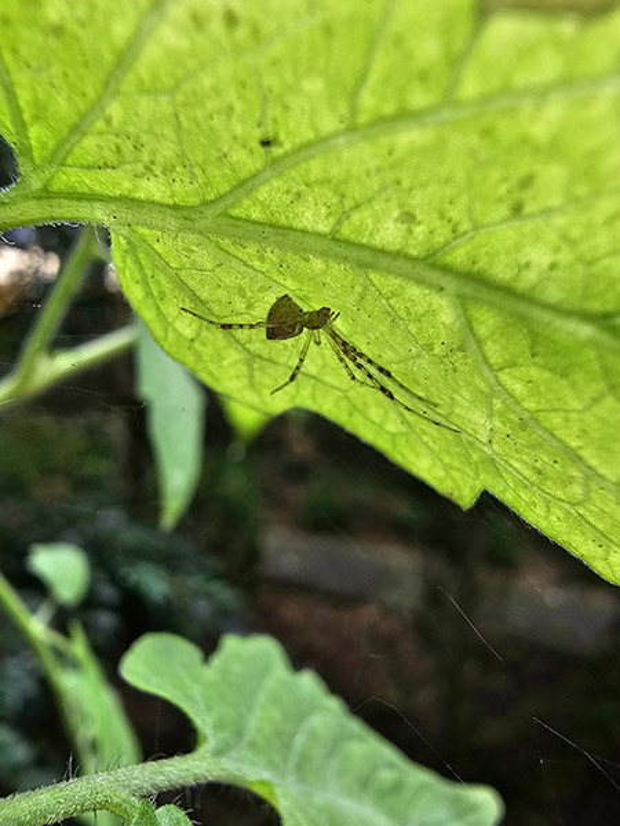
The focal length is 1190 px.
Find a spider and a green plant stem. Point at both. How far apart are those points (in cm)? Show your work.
Spider: at (318, 322), depth ~ 7.7 cm
Green plant stem: at (57, 302), depth ~ 11.1 cm
Gap across the image ~ 2.5 cm
Depth gap = 11.1 - 7.7 = 3.4 cm
Distance = sqrt(gap across the image**2 + depth gap**2) = sqrt(2.5**2 + 3.4**2) = 4.2 cm
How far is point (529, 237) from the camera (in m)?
0.059
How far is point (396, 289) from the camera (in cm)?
6.5
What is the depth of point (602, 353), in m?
0.058
